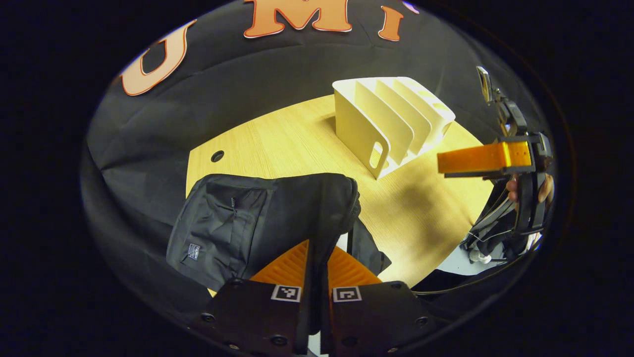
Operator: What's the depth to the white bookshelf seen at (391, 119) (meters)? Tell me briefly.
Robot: The white bookshelf seen at (391, 119) has a depth from the camera of 0.290 meters.
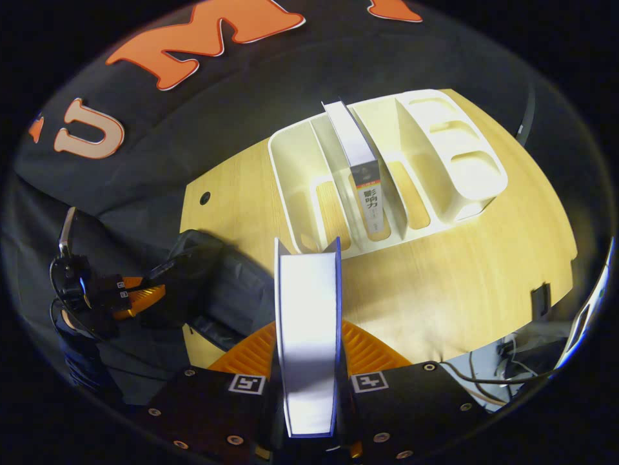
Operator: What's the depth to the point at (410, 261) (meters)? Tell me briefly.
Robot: The point at (410, 261) has a depth from the camera of 0.355 meters.
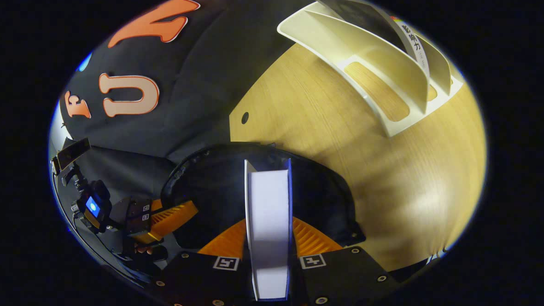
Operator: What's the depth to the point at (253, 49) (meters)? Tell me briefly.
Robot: The point at (253, 49) has a depth from the camera of 0.392 meters.
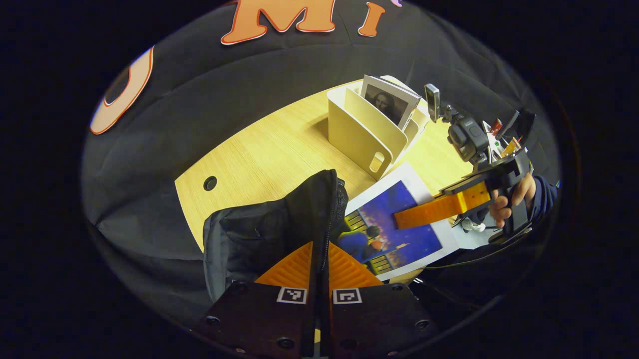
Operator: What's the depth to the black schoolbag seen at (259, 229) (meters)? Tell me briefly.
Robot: The black schoolbag seen at (259, 229) has a depth from the camera of 0.307 meters.
